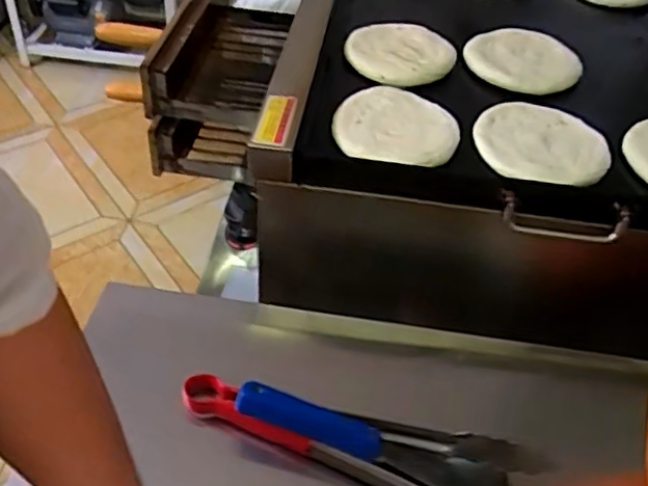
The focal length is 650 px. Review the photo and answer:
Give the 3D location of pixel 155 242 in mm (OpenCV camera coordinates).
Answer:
(-435, -1, 1647)

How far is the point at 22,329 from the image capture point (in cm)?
36.0

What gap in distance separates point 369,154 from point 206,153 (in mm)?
333

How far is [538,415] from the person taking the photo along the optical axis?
743mm

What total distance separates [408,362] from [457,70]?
0.340 metres

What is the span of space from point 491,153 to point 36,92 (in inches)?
76.55

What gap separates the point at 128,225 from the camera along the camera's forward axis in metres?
1.688

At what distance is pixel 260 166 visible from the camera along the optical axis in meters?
0.605

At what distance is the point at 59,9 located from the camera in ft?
6.963

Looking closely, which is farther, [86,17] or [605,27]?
[86,17]

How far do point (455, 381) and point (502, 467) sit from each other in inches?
8.25

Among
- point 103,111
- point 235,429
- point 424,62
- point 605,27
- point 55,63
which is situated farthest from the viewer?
point 55,63

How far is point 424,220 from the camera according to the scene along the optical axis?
636 mm

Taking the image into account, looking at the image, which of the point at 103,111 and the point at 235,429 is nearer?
the point at 235,429

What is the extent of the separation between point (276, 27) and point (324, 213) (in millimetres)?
431

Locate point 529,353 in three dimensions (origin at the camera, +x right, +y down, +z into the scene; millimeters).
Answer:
(223, 120, 731)

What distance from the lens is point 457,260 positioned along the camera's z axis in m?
0.668

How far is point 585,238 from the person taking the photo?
61.0 centimetres

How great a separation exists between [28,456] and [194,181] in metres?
1.468

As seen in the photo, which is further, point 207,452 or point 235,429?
point 207,452

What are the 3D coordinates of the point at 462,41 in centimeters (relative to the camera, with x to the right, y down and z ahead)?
(18.0, -26.3, 84.1)

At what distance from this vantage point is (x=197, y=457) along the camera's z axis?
0.651 m

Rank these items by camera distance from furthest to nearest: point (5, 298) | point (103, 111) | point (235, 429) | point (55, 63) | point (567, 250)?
point (55, 63), point (103, 111), point (567, 250), point (235, 429), point (5, 298)
